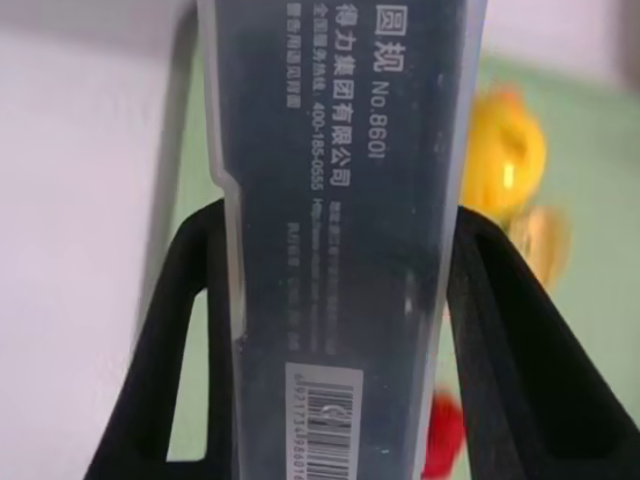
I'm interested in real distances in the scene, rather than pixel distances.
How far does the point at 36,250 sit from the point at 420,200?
0.867 feet

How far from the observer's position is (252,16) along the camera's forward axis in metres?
0.096

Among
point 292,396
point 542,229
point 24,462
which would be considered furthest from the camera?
point 542,229

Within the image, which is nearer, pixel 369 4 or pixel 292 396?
pixel 369 4

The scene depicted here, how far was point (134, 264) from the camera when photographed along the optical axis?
1.145ft

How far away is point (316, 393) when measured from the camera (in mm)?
126

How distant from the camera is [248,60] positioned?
0.324 feet

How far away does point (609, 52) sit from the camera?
0.481 m

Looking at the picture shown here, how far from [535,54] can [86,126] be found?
269mm

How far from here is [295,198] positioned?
0.356ft

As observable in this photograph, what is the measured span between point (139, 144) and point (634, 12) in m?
0.335

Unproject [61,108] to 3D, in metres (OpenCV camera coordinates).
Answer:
(-0.118, -0.060, 0.334)

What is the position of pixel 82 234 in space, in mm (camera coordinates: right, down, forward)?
(-110, -3, 338)

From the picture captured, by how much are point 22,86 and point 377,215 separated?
0.879ft

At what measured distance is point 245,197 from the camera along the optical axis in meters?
0.109

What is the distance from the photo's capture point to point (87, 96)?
1.113 feet

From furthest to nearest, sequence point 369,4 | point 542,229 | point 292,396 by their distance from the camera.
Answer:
1. point 542,229
2. point 292,396
3. point 369,4

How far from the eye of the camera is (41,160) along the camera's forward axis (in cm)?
33.0

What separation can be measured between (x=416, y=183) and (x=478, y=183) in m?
0.202

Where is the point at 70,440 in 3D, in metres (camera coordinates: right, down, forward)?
(-0.115, 0.092, 0.336)

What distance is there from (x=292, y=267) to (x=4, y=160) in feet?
0.828

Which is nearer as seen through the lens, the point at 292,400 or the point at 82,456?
the point at 292,400

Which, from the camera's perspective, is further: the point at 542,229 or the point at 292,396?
the point at 542,229
